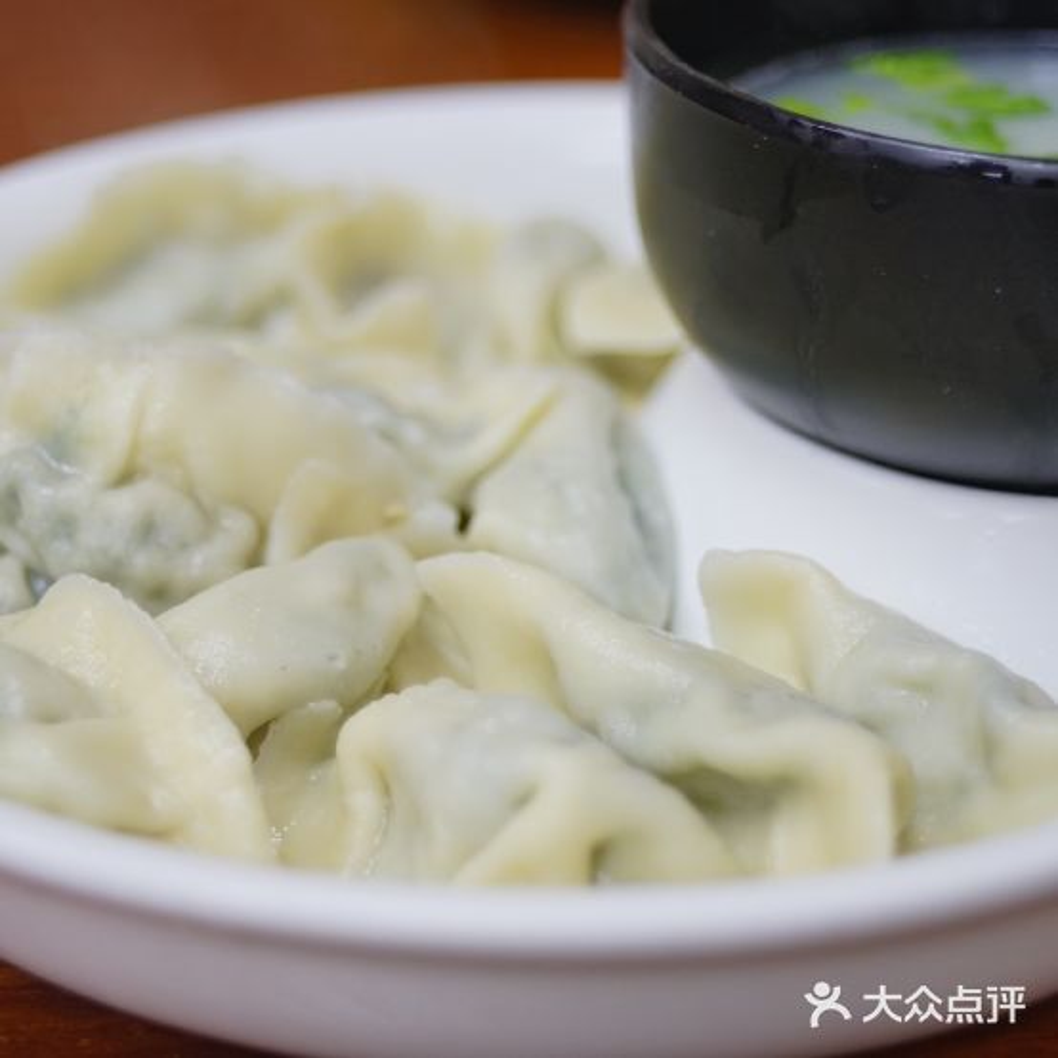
- Is the point at column 732, row 856 nearer to the camera than the point at column 212, row 514, or the other way round?
- The point at column 732, row 856 is closest.
- Find the distance between the dumpling located at column 680, row 715 and the camera. Round it.
- I'd say 33 cm.
- If I'm looking through this camera, how far away is the point at column 776, row 371? Round it.
- The point at column 776, row 371 sits about 36 cm away.
